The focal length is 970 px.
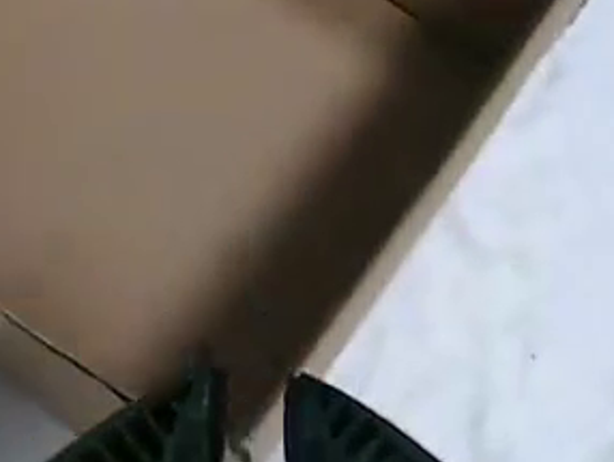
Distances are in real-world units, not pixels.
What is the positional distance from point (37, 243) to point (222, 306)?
47mm

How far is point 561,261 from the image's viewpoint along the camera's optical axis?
0.269 meters

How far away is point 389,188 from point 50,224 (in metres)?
0.090

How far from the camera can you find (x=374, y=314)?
0.248m

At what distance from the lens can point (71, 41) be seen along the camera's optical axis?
10.32 inches

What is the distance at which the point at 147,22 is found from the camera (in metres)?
0.270

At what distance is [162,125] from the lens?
0.257 metres

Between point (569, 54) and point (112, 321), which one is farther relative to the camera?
point (569, 54)

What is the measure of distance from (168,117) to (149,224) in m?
0.032

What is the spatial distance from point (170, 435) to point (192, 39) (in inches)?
6.78

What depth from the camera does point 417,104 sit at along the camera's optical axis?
0.278 m

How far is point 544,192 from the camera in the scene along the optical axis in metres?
0.278

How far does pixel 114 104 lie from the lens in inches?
10.11

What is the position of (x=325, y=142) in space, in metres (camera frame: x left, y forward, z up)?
(-0.005, 0.265, 0.024)

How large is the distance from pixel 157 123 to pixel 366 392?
0.089 meters

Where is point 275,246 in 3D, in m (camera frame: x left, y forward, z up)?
(0.008, 0.249, -0.004)

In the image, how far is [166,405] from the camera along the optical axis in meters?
0.125

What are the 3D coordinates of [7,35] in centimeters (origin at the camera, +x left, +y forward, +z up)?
(7.9, 25.8, 5.2)

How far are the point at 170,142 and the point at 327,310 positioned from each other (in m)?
0.061
